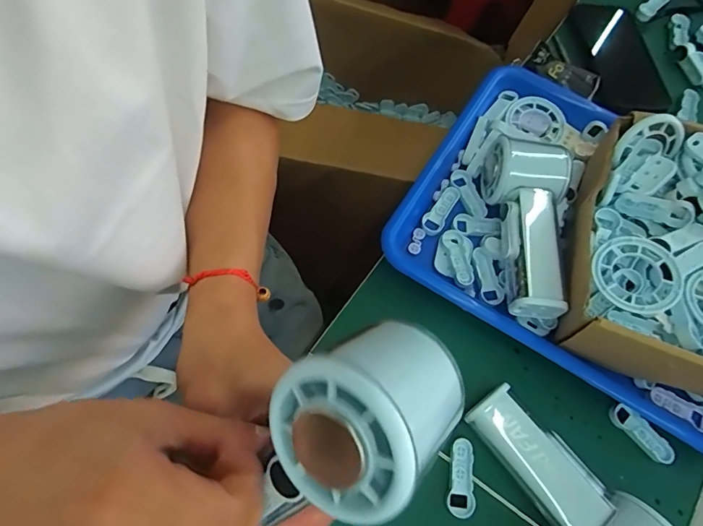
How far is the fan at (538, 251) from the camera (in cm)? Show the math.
Endpoints: (529, 140), (523, 317)
Physical size: about 14.5 cm
Size in pixels = sqrt((529 - 523)^2 + (317 - 140)^2) = 177 px
Focal length: about 450 px
Depth = focal length * physical size / size in pixels = 450 * 14.5 / 177 = 36.9 cm
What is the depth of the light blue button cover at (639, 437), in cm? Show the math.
Endpoints: (612, 407), (673, 462)
Physical size: about 6.3 cm
Size in pixels = sqrt((673 - 612)^2 + (462 - 407)^2) = 82 px
Depth = focal length * physical size / size in pixels = 450 * 6.3 / 82 = 34.6 cm
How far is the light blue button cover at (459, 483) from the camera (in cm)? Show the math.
Endpoints: (461, 437), (460, 519)
Physical size: about 5.9 cm
Size in pixels = sqrt((461 - 460)^2 + (519 - 437)^2) = 82 px
Depth = focal length * physical size / size in pixels = 450 * 5.9 / 82 = 32.4 cm
